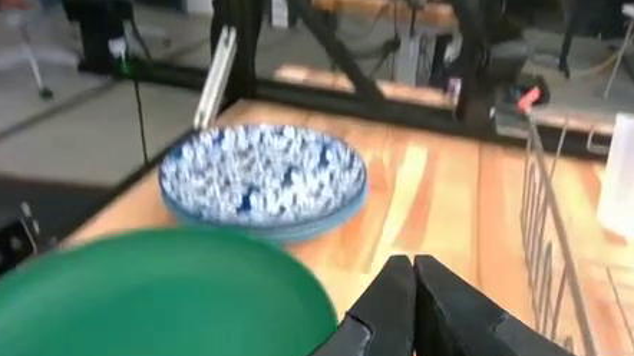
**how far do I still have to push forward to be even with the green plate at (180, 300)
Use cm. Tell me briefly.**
The green plate at (180, 300) is 21.3 cm ahead.

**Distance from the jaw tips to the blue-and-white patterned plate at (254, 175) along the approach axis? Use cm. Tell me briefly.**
Still 38.4 cm.

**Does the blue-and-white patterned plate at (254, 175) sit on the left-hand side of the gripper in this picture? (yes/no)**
yes

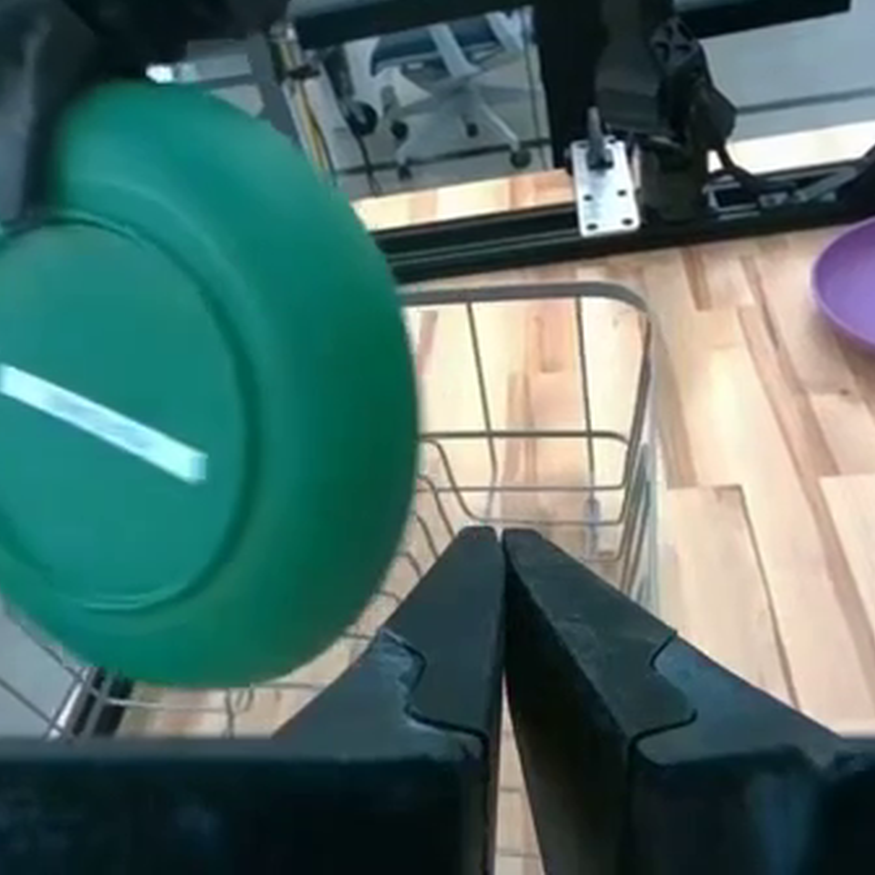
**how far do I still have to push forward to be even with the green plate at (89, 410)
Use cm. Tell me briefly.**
The green plate at (89, 410) is 18.0 cm ahead.

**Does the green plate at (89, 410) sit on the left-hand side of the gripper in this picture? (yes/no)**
yes

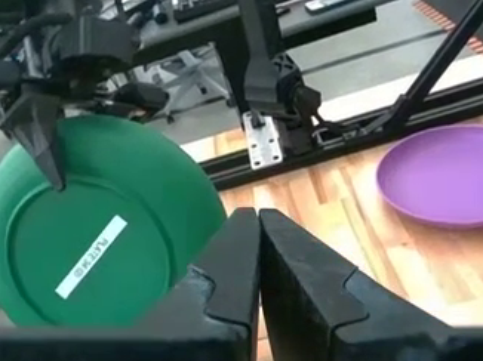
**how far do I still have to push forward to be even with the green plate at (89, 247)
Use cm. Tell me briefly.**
The green plate at (89, 247) is 24.6 cm ahead.

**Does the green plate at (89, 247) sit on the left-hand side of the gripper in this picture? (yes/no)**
yes

